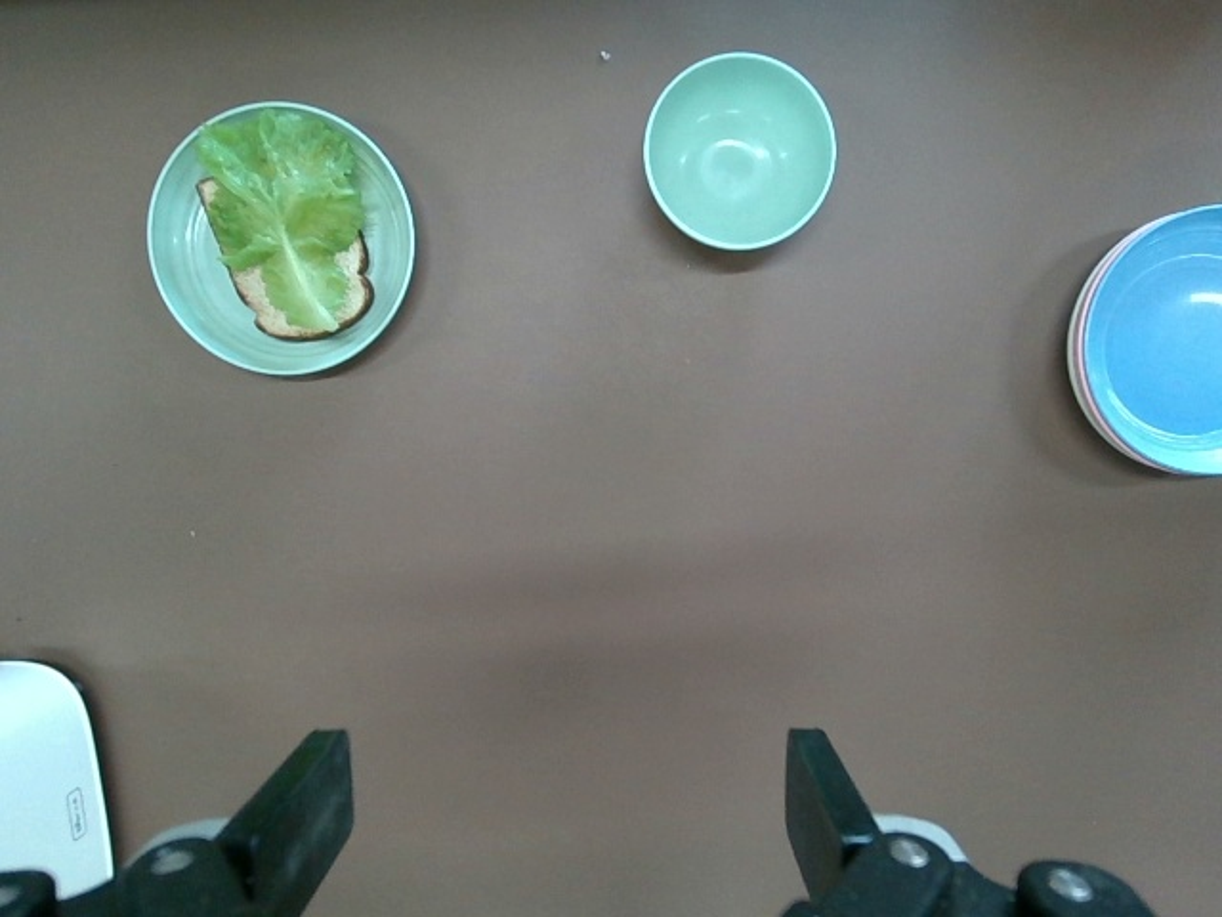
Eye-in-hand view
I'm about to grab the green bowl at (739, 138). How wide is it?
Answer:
Around 0.137 metres, I'd say.
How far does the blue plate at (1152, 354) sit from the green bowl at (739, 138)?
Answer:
About 0.358 metres, straight-line.
